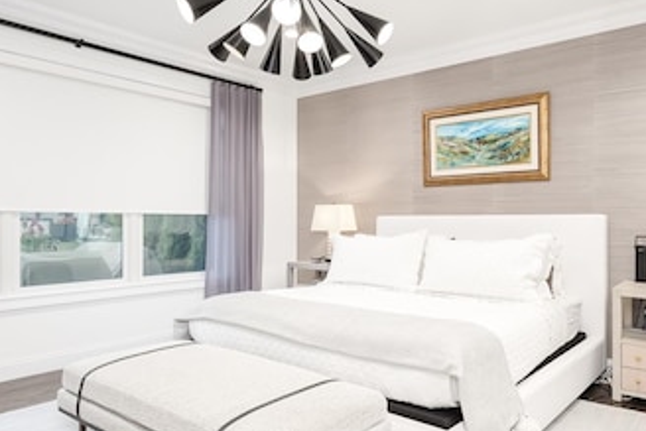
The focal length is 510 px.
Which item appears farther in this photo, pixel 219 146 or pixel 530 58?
pixel 219 146

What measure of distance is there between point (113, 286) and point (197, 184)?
45.5 inches

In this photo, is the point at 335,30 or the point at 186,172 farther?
the point at 186,172

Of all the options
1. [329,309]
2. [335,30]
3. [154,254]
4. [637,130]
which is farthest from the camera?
[154,254]

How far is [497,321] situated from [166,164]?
335 centimetres

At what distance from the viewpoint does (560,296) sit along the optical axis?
3370mm

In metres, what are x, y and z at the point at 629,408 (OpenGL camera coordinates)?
(1.89, -1.19, -2.89)

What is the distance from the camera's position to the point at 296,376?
7.23ft

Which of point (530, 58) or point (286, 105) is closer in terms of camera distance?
point (530, 58)

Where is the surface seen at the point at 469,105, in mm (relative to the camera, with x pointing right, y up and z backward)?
(1271, 931, -4269)

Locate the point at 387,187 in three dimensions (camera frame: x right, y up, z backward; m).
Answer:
(0.65, 0.26, -4.91)

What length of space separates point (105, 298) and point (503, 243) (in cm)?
325

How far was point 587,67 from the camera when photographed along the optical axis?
3.59 m

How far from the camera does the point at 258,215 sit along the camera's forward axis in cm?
533

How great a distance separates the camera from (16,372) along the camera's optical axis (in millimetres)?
4003

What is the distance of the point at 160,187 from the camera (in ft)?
15.7

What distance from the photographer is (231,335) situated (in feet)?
9.86

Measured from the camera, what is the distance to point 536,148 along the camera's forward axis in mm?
3855

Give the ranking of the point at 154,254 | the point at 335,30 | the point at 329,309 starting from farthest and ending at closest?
the point at 154,254, the point at 335,30, the point at 329,309

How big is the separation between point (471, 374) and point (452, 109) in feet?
9.50

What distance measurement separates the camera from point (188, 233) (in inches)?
202

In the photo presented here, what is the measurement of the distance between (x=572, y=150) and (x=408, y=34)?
1.59m

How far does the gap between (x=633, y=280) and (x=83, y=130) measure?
14.0ft
